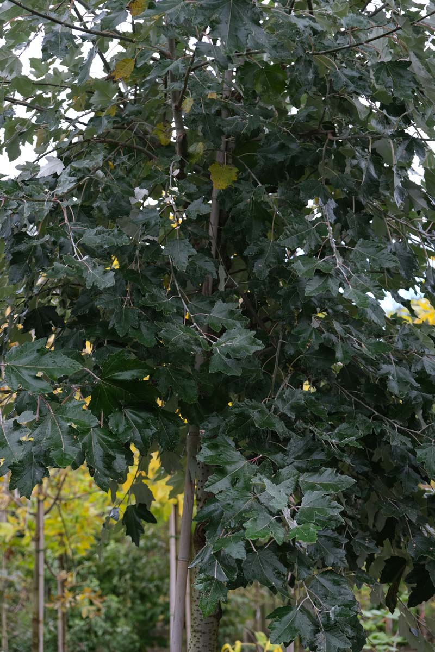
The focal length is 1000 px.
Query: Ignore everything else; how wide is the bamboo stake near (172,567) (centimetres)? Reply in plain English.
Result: In reality, the bamboo stake near (172,567) is 2.5 cm wide.
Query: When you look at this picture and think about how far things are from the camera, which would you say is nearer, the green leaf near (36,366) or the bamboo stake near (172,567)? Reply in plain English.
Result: The green leaf near (36,366) and the bamboo stake near (172,567) differ in depth, and the closer of them is the green leaf.
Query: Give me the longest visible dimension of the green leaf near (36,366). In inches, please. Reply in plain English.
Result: The span of the green leaf near (36,366) along its longest direction is 4.3 in.
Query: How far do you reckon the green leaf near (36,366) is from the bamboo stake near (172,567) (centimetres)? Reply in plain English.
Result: The estimated distance from the bamboo stake near (172,567) to the green leaf near (36,366) is 255.0 cm.
